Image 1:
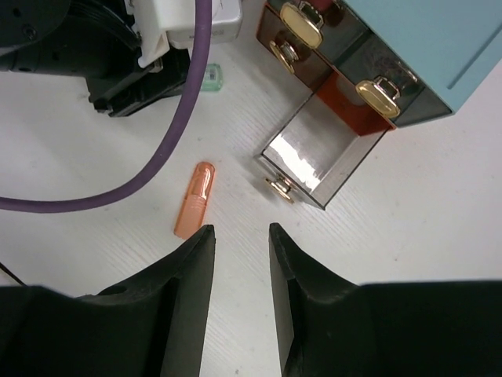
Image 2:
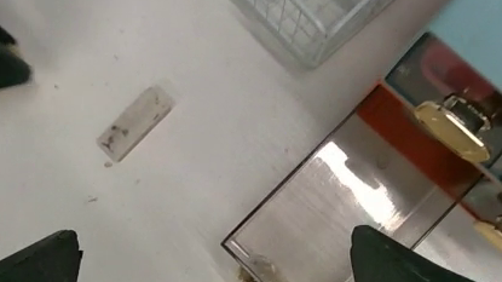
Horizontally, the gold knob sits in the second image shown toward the right.
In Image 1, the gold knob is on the right.
